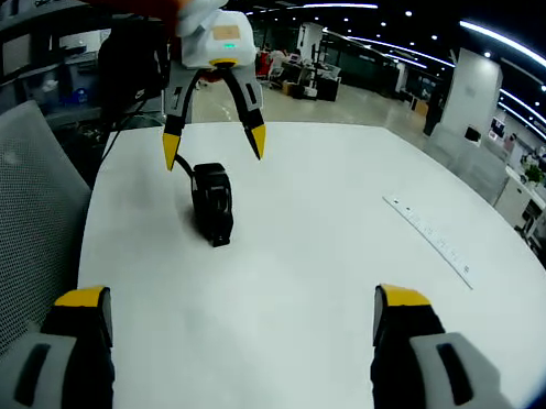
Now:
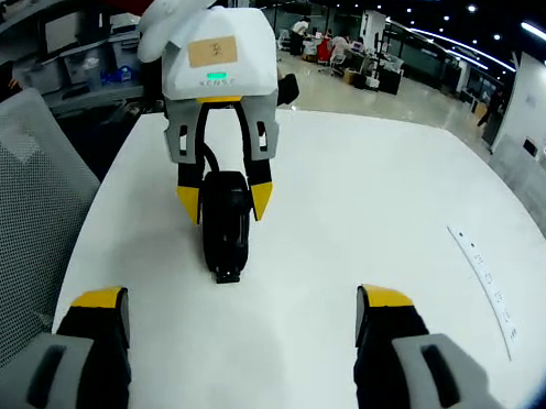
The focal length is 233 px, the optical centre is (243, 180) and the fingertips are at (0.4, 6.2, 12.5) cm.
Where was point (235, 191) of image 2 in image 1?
[218, 174]
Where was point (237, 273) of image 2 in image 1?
[227, 238]
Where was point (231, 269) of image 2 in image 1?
[222, 235]
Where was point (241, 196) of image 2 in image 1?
[223, 177]
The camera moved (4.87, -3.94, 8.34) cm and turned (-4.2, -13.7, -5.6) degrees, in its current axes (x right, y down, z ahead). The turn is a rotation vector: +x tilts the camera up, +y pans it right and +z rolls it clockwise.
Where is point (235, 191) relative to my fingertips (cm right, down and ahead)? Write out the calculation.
In image 1: (218, 174)
Lens distortion: small
Without the rotation = (218, 174) rotated by (4.2, 13.7, 5.6) degrees = (276, 157)
Parallax in x = 276 - 235 = 41 px
Pixels from centre = 276 - 243 = 33 px
Depth = (focal length * move right - pixels from centre * move ahead) / parallax = (233 * 4.87 - 33 * 8.34) / 41 = (1134.71 - 275.22) / 41 = 859.49 / 41 = 21.0 cm
Right of the camera = (x - centre x) * depth / focal length = (235 - 243) * 21.0 / 233 = -0.7 cm
Down from the camera = (y - centre y) * depth / focal length = (191 - 180) * 21.0 / 233 = 1.0 cm
Offset = (right, down, depth) - fingertips = (-0.7, 1.0, 21.0) - (0.4, 6.2, 12.5) = (-1.1, -5.2, 8.5) cm
Between the fingers? no
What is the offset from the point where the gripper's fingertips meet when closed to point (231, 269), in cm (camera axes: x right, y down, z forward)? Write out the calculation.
In image 1: (222, 235)
Lens distortion: too large to triangulate
Estimated depth: about 21.9 cm
Right of the camera: about -1.2 cm
Down from the camera: about 8.9 cm
Offset = (right, down, depth) - fingertips = (-1.2, 8.9, 21.9) - (0.4, 6.2, 12.5) = (-1.6, 2.7, 9.4) cm
Between the fingers? no
